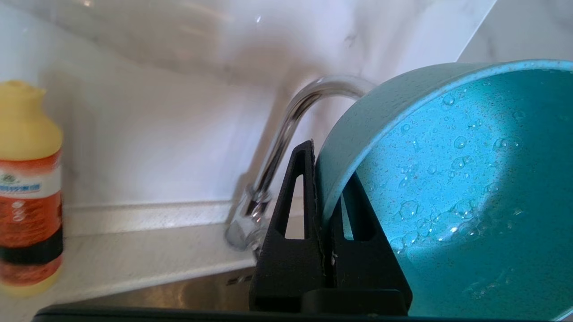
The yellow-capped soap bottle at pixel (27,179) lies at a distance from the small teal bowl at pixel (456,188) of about 13 in.
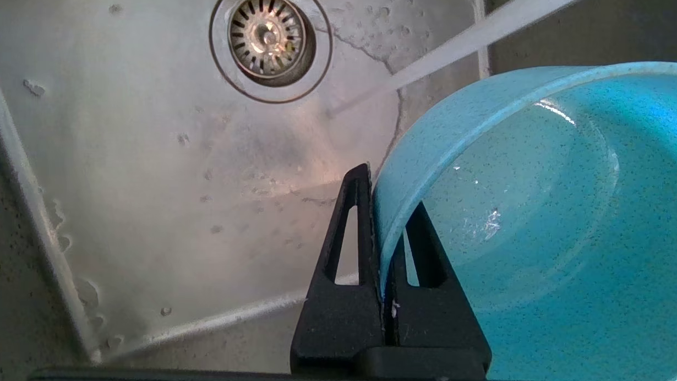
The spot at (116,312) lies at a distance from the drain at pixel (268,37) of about 12 in.
